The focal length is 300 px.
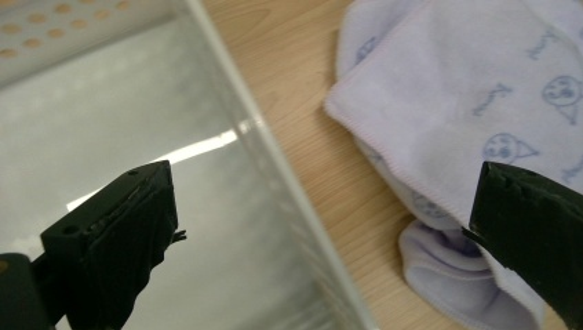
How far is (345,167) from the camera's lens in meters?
0.224

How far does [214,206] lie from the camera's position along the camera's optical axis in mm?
211

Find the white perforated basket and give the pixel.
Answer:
[42, 26]

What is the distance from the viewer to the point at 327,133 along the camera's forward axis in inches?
8.84

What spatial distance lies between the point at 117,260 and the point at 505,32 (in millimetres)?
249

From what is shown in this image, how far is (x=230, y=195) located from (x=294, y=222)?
49 millimetres

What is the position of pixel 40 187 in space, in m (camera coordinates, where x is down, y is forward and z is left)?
(0.015, 0.200, 0.168)

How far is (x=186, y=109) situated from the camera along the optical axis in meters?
0.214

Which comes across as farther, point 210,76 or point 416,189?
point 210,76

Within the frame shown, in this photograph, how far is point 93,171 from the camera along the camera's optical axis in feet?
0.669

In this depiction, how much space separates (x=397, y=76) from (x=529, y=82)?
79 millimetres

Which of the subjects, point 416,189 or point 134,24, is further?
point 134,24

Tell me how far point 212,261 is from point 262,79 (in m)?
0.136

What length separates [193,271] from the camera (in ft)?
0.676

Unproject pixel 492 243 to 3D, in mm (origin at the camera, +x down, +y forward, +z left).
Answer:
(21, 81, -55)

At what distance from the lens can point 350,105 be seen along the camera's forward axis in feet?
0.688

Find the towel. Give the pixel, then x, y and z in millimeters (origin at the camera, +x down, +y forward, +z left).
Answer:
(455, 104), at (-40, 197, -109)

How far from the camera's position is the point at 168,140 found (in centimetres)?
21.1
